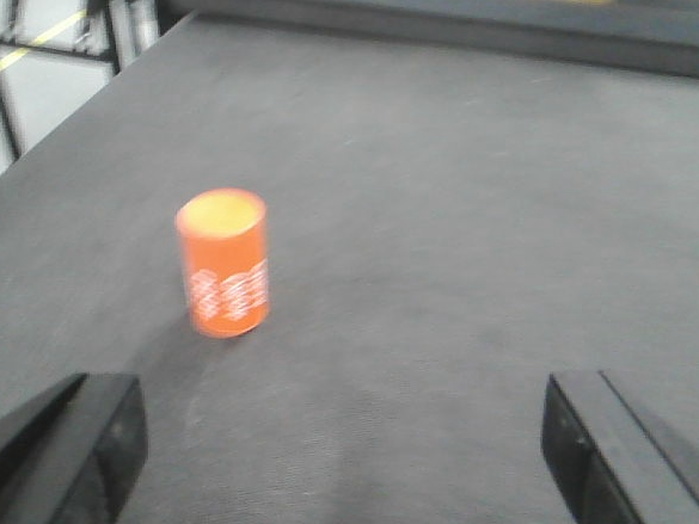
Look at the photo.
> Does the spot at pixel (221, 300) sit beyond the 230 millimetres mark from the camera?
yes
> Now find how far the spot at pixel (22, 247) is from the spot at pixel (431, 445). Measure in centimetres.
They're about 30.9 centimetres apart.
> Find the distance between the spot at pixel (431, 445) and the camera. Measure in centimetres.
It's about 31.4 centimetres away.
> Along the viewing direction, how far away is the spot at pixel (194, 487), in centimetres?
The spot at pixel (194, 487) sits about 28.7 centimetres away.
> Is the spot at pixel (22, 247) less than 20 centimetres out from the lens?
no
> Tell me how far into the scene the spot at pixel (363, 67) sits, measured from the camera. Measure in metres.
0.697 metres or so.
